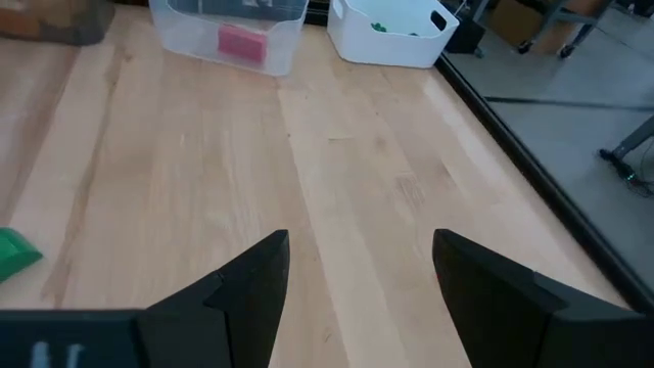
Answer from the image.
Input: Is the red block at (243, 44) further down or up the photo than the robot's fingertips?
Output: up
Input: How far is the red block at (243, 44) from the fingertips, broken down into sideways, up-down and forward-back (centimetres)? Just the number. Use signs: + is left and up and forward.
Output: (11.8, 7.7, 35.4)
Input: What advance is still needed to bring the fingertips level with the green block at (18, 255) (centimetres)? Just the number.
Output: 8.8
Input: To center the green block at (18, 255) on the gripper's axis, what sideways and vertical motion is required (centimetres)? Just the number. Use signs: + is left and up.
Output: (21.2, -6.1)
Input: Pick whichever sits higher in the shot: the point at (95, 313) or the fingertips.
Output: the fingertips
